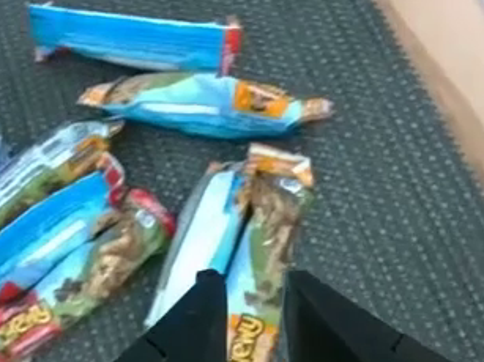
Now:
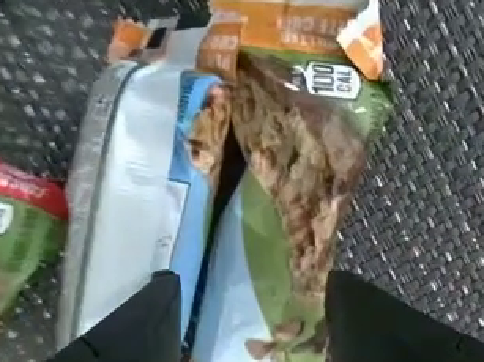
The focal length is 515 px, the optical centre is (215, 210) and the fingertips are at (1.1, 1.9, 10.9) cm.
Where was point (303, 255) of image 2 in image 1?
[273, 249]
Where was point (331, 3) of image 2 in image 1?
[292, 158]
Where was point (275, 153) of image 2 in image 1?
[266, 208]
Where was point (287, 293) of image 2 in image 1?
[265, 270]
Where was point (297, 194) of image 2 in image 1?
[272, 223]
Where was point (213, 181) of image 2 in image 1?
[241, 218]
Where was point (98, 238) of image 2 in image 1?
[190, 232]
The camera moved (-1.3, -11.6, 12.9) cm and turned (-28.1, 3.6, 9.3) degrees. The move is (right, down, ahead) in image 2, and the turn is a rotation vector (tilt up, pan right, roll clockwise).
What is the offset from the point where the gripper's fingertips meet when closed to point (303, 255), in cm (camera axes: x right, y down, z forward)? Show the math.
Same point in image 1: (273, 249)
Lens distortion: small
Corrected for the turn = (273, 249) rotated by (28.1, -3.6, -9.3) degrees = (228, -24)
Shift in y = -24 − 255 = -279 px
Pixels from centre = -24 − 210 = -234 px
Depth = (focal length × move down − pixels from centre × move ahead) / shift = (515 × (-11.6) − (-234) × 12.9) / (-279) = (-5974 − (-3018.6)) / (-279) = -2955.4 / (-279) = 10.6 cm
Right of the camera = (x − centre x) × depth / focal length = (303 − 215) × 10.6 / 515 = 1.8 cm
Down from the camera = (y − centre y) × depth / focal length = (255 − 210) × 10.6 / 515 = 0.9 cm
Offset = (right, down, depth) − fingertips = (1.8, 0.9, 10.6) − (1.1, 1.9, 10.9) = (0.7, -1.0, -0.3) cm
If I closed now, would that point be between the fingertips? yes
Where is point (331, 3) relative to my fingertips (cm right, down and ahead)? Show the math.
Same point in image 1: (292, 158)
Lens distortion: small
Corrected for the turn = (292, 158) rotated by (28.1, -3.6, -9.3) degrees = (236, -145)
Shift in y = -145 − 3 = -148 px
Pixels from centre = -145 − 210 = -355 px
Depth = (focal length × move down − pixels from centre × move ahead) / shift = (515 × (-11.6) − (-355) × 12.9) / (-148) = (-5974 − (-4579.5)) / (-148) = -1394.5 / (-148) = 9.4 cm
Right of the camera = (x − centre x) × depth / focal length = (331 − 215) × 9.4 / 515 = 2.1 cm
Down from the camera = (y − centre y) × depth / focal length = (3 − 210) × 9.4 / 515 = -3.8 cm
Offset = (right, down, depth) − fingertips = (2.1, -3.8, 9.4) − (1.1, 1.9, 10.9) = (1.0, -5.7, -1.5) cm
If I closed now, would that point be between the fingertips? no
